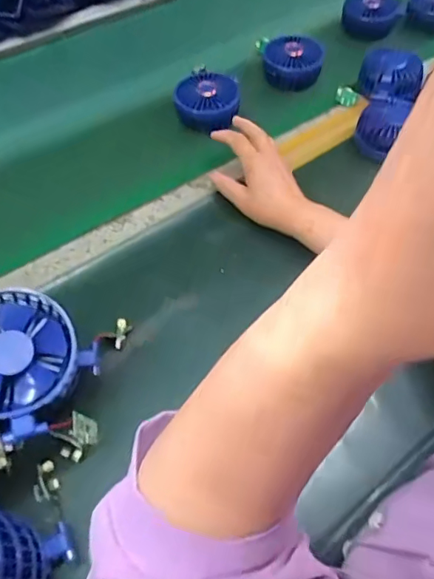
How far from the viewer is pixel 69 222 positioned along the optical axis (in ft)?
2.45

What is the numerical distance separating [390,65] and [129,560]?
2.079ft

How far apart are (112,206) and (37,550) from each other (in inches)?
19.58

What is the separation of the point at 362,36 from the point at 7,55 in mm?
559

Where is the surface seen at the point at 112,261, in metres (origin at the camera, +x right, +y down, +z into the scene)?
(-0.108, -0.034, 0.527)

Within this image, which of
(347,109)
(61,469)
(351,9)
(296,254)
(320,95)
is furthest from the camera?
(320,95)

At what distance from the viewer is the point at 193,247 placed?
0.54m

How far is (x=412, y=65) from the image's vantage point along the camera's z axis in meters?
0.61

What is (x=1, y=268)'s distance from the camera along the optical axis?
72.9 centimetres

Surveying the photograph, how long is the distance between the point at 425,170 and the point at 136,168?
67.6 centimetres

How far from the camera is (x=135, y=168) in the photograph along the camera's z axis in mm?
728

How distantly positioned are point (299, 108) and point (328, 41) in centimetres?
13.4

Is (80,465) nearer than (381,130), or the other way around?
(80,465)

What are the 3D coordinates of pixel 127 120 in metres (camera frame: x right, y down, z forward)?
(-0.124, -0.245, 0.688)

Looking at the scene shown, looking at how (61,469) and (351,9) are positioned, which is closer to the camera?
(61,469)

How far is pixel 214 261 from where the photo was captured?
540 millimetres

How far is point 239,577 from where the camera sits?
217 millimetres

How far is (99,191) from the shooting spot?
0.74 metres

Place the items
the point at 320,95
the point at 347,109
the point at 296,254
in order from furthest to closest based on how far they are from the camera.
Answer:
the point at 320,95 > the point at 347,109 > the point at 296,254

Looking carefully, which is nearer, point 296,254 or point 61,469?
point 61,469

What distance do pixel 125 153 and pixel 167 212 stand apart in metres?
0.19

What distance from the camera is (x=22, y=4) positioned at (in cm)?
72.5

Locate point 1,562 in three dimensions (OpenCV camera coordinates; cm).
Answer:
(-12.6, 15.9, 31.7)
